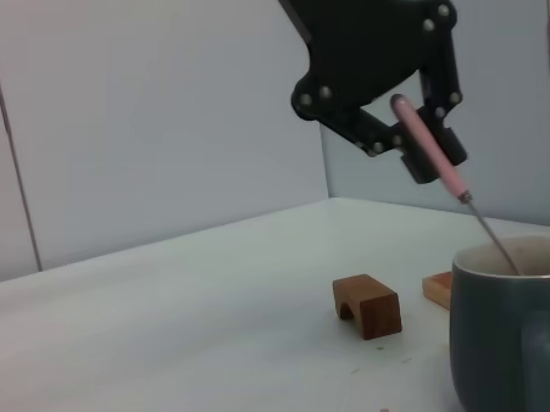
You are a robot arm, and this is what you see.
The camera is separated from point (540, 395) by 30.8 cm.
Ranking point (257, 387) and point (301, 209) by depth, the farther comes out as point (301, 209).
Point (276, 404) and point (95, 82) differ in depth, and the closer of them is point (276, 404).
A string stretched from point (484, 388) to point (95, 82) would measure 67.3 cm.
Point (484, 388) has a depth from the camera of 34.9 cm.
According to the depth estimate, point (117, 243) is 93.2 cm from the camera.
